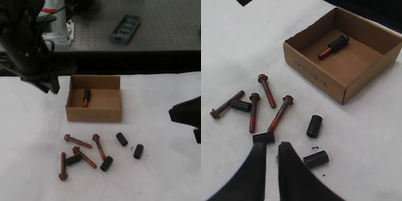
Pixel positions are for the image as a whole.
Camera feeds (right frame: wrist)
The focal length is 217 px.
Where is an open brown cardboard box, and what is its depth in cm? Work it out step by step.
Pixel: (314, 73)
Opposite edges: (312, 24), (377, 76)
Span in pixels = √((377 − 312)² + (76 − 24)²) = 83 px
True span ≈ 15.9 cm
Depth = focal length × true span ÷ span in pixels = 217 × 15.9 ÷ 83 = 41.6 cm
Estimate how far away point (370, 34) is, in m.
0.419
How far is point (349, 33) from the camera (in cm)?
45.6
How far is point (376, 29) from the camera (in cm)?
40.4
